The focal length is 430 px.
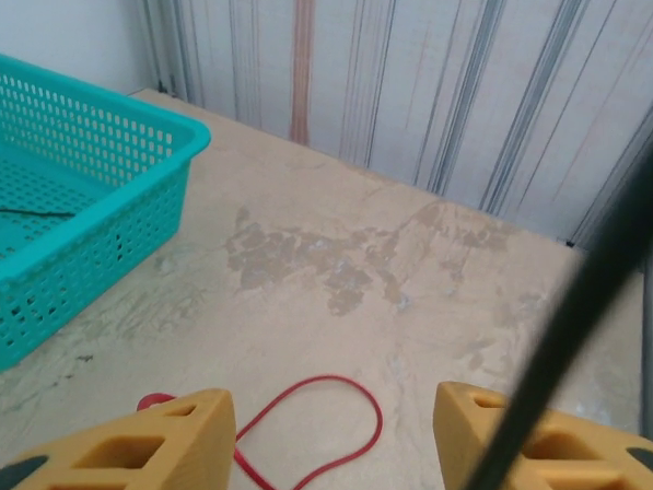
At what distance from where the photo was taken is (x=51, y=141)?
46.4 centimetres

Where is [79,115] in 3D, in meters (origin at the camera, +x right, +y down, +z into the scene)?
(-0.250, -0.131, 0.428)

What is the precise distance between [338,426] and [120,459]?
0.24 metres

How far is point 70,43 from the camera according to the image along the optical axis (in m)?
0.62

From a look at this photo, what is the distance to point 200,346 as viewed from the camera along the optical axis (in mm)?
330

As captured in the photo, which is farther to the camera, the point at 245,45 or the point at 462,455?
the point at 245,45

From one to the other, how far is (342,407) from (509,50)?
399 millimetres

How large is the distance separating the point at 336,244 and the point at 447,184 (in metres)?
0.23

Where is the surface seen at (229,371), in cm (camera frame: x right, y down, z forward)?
(-7.2, 9.4, 31.6)

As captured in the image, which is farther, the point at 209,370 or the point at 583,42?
the point at 583,42

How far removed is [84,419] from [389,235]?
0.31 meters

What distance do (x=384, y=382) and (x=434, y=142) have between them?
1.125 ft

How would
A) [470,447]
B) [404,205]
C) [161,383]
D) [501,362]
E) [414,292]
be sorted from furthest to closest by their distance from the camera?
[404,205] > [414,292] > [501,362] > [161,383] > [470,447]

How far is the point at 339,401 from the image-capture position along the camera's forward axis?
1.002ft

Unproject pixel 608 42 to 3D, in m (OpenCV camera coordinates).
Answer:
(0.271, -0.195, 0.405)

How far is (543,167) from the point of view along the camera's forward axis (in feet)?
1.64

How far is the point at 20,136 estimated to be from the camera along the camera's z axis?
1.584ft

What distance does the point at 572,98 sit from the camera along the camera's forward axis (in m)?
0.45

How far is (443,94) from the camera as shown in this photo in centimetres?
51.1

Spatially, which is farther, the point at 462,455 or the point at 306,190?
the point at 306,190

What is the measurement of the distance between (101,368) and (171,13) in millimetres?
557

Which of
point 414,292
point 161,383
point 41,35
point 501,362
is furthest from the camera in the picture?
point 41,35

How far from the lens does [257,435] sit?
28.3cm
